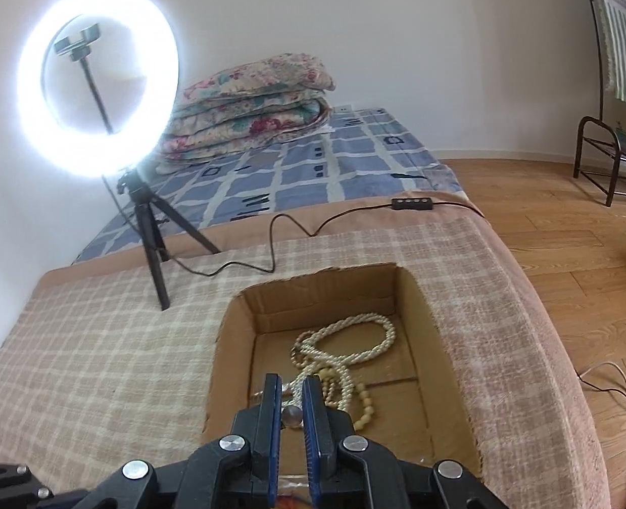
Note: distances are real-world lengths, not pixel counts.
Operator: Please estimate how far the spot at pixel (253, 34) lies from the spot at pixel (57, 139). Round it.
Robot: 50 inches
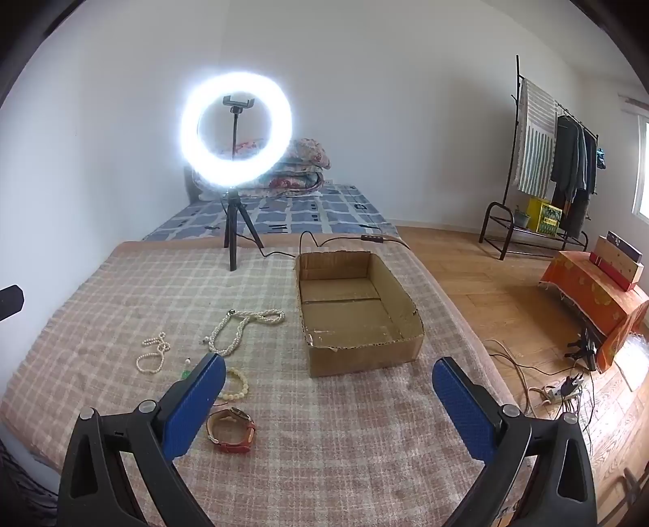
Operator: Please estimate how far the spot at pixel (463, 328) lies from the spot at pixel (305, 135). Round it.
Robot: 64 inches
